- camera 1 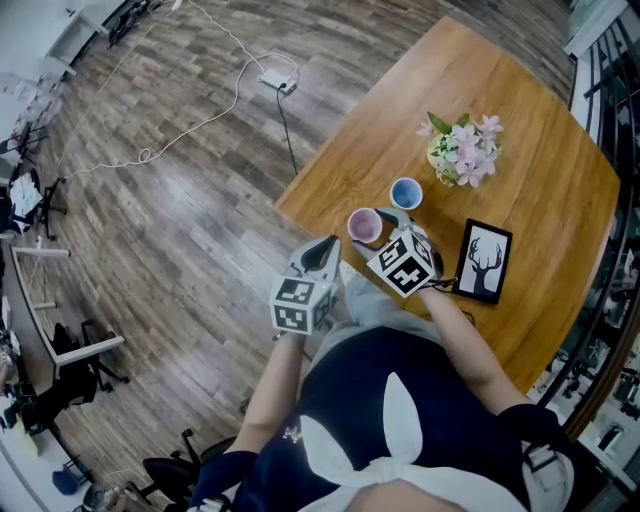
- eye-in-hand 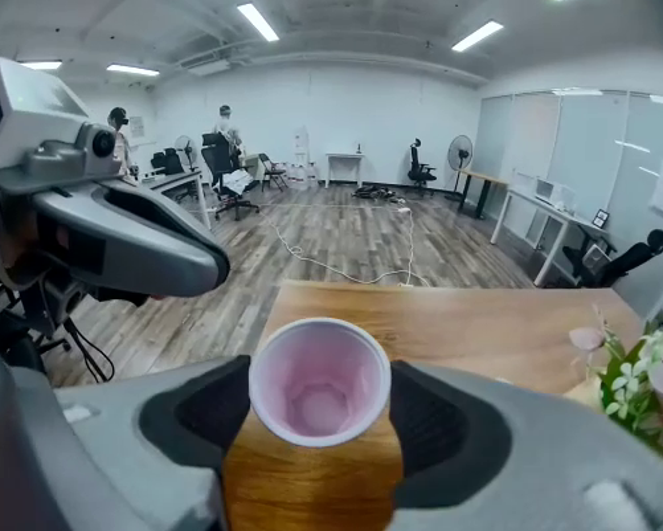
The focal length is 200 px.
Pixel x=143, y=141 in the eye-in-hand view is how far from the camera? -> ~3.54 m
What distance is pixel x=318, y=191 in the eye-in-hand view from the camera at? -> ~4.08 m
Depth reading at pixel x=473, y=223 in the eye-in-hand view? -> ~3.01 m
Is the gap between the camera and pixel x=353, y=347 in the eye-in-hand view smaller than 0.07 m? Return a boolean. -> false
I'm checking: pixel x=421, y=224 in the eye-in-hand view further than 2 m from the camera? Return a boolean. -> true
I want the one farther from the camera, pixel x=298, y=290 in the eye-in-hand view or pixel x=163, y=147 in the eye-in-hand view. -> pixel x=163, y=147 in the eye-in-hand view
